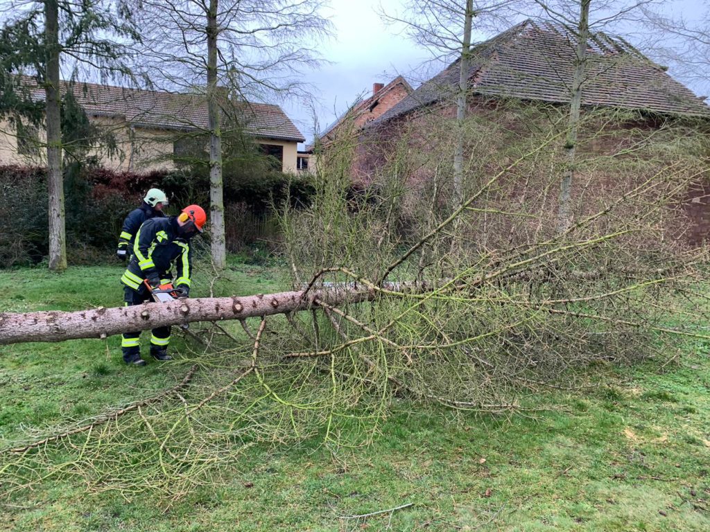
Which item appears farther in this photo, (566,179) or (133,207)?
(133,207)

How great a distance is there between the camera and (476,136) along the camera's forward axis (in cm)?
638

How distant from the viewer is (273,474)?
8.83 feet

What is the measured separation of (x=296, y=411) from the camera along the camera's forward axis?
3254mm

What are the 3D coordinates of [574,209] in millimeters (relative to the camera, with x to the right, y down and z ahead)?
(2186, -563, 4590)

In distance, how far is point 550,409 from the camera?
3.57 metres

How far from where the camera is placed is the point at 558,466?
111 inches

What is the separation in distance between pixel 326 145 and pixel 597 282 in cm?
271

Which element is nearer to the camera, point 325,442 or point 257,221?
point 325,442

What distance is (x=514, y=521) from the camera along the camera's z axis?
232 cm

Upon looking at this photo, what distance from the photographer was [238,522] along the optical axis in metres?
2.27

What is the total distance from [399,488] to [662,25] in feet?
29.8

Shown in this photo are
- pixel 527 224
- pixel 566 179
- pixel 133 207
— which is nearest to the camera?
pixel 527 224

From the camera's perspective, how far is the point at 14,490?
2447mm

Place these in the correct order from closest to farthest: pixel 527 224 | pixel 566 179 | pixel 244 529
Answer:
pixel 244 529 → pixel 527 224 → pixel 566 179

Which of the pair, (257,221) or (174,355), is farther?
(257,221)

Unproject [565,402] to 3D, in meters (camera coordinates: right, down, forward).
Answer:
(1.72, 1.11, 3.76)

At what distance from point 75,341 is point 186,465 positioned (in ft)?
9.98

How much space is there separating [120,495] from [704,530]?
9.83 feet

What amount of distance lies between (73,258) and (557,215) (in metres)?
9.70

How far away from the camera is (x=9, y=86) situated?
8.01m

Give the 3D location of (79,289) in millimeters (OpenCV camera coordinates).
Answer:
(-4343, 377, 7262)

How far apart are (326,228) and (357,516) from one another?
1.84 metres
